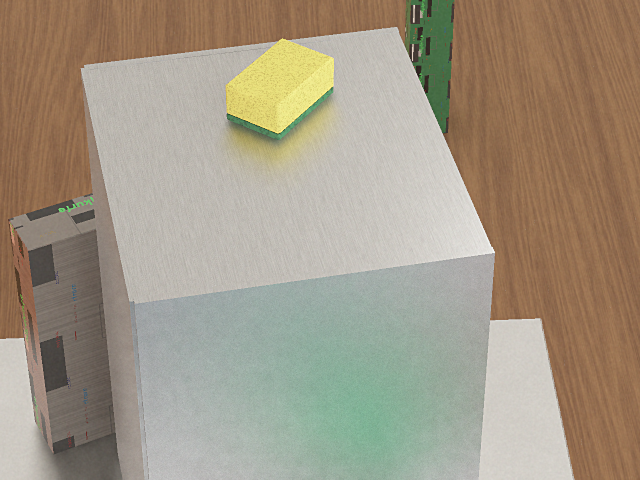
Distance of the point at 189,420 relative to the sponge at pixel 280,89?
The distance is about 0.3 metres.
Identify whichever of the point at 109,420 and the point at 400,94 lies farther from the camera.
It's the point at 109,420.
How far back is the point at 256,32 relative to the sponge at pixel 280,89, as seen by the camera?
About 2.5 metres.
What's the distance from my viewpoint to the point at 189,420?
It's about 1.6 metres away.
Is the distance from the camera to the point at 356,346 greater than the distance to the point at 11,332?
No
